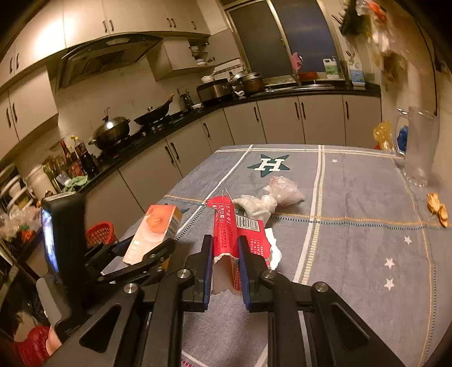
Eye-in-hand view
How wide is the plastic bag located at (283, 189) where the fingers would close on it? about 55 millimeters
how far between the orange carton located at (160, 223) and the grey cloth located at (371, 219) about 306 millimeters
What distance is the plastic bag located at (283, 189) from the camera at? about 245 millimeters
